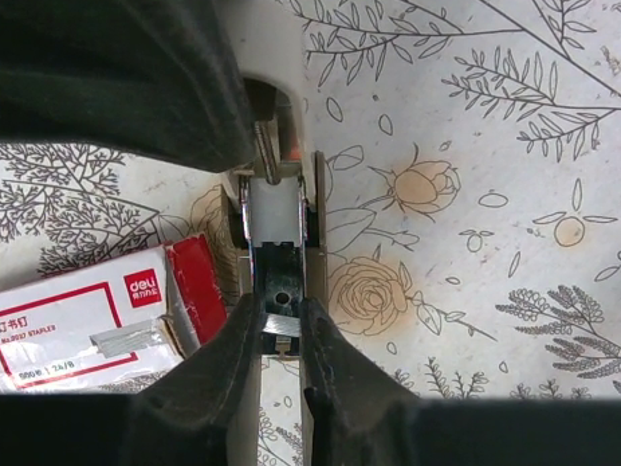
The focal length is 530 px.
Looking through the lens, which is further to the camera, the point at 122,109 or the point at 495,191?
the point at 495,191

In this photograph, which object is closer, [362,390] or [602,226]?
[362,390]

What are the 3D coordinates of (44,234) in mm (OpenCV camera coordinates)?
(-85, 0, 164)

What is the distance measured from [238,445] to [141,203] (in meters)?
0.10

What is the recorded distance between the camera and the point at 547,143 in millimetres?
155

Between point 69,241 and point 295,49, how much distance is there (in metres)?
0.11

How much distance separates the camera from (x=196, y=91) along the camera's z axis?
6.8cm

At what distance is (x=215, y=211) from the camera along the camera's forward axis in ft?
0.53

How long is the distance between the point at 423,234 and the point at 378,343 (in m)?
0.04

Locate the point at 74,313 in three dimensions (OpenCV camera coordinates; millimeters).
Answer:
(-71, 24, 153)

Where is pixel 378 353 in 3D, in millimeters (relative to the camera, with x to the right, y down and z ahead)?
(22, 40, 174)

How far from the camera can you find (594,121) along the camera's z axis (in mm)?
153

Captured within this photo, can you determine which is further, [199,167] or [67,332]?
[67,332]

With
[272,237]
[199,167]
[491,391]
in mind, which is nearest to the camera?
[199,167]

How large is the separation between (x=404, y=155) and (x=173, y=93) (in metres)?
0.10

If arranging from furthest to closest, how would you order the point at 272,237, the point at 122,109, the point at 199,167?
the point at 272,237
the point at 199,167
the point at 122,109

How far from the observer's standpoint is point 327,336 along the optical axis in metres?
0.11

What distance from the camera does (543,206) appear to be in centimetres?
16.0

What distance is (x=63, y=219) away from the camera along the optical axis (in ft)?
0.53

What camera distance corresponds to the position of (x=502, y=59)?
14.8 centimetres

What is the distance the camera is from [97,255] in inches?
6.51

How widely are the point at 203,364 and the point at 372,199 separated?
83mm

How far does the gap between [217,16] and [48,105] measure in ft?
0.10
